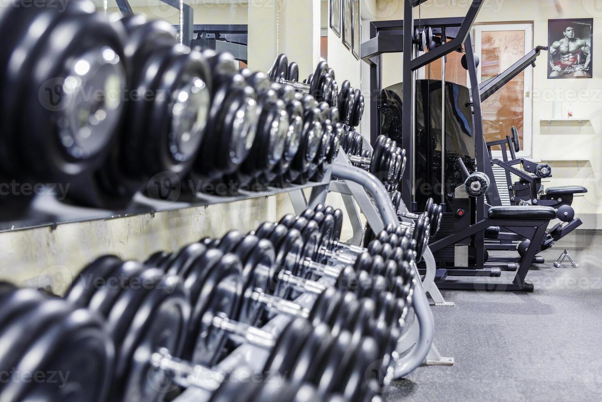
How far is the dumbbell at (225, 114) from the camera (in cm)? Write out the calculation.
Edges: (219, 52), (196, 193)
Physical size ~ 24.2 cm
Size in the image = sqrt((219 - 196)**2 + (193 - 52)**2) = 143 px
Focal length ~ 490 px
Depth = focal length * physical size / size in the image = 490 * 24.2 / 143 = 82.9 cm
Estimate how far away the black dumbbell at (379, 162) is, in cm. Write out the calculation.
Edges: (349, 154), (396, 187)
Physical size ~ 30.1 cm
Size in the image = sqrt((396 - 349)**2 + (187 - 154)**2) = 57 px
Depth = focal length * physical size / size in the image = 490 * 30.1 / 57 = 258.8 cm
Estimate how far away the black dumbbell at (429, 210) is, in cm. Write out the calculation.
Edges: (391, 196), (441, 221)
Physical size ~ 35.0 cm
Size in the image = sqrt((441 - 391)**2 + (221 - 196)**2) = 56 px
Depth = focal length * physical size / size in the image = 490 * 35.0 / 56 = 306.2 cm
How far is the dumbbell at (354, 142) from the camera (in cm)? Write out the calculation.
Edges: (340, 143), (369, 143)
Physical size ~ 16.0 cm
Size in the image = 369 - 340 = 29 px
Depth = focal length * physical size / size in the image = 490 * 16.0 / 29 = 270.3 cm
